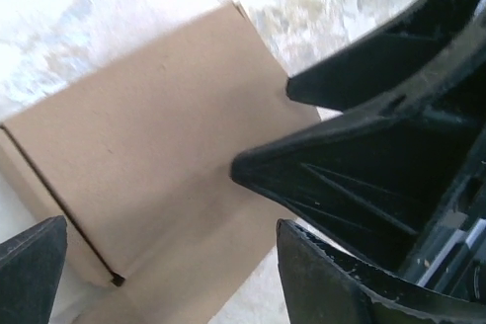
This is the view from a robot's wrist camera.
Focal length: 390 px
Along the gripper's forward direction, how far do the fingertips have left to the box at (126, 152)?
Roughly 0.053m.
